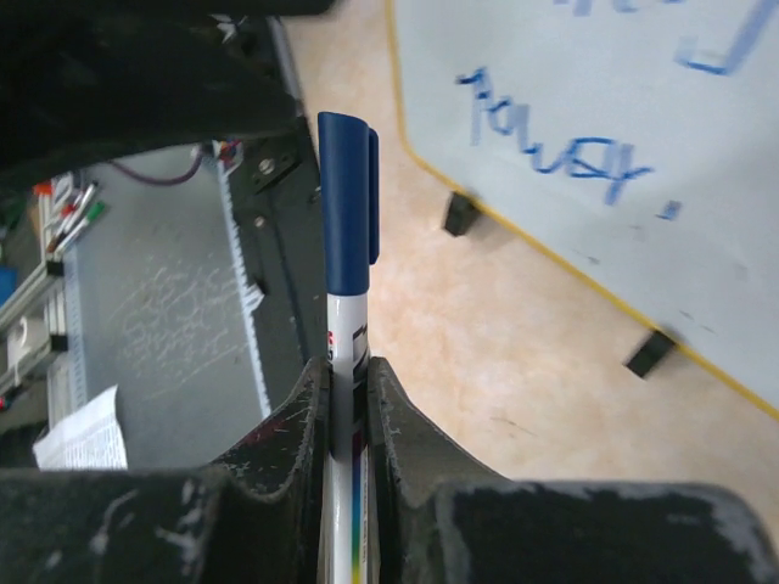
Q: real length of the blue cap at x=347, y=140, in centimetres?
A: 4.1
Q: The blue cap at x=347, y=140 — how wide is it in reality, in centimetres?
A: 1.4
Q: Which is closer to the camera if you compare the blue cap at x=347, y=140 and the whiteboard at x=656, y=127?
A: blue cap
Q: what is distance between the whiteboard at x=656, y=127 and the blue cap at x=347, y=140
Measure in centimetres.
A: 15.1
